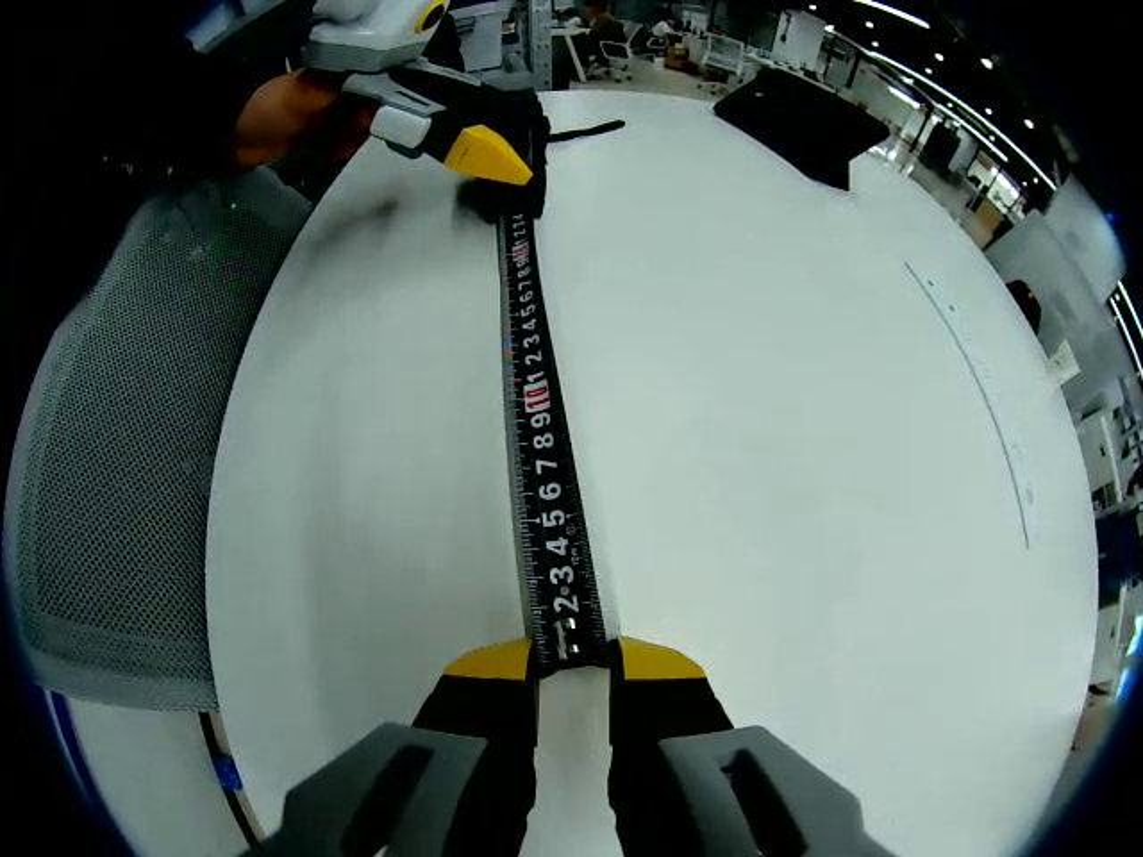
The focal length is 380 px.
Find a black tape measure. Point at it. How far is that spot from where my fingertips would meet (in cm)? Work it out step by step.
Where the fingertips would meet: at (585, 627), depth ≈ 12.5 cm
Black tape measure: at (568, 638), depth ≈ 10.9 cm
Forward = object depth - fingertip depth = 10.9 - 12.5 = -1.6 cm
Right of the fingertips ≈ -0.6 cm
Down from the fingertips ≈ -0.4 cm
Distance = sqrt(forward^2 + right^2 + down^2) = sqrt((-1.6)^2 + (-0.6)^2 + (-0.4)^2) = 1.8 cm
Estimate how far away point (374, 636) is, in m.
0.124
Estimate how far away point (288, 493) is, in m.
0.143
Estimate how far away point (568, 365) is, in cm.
16.6
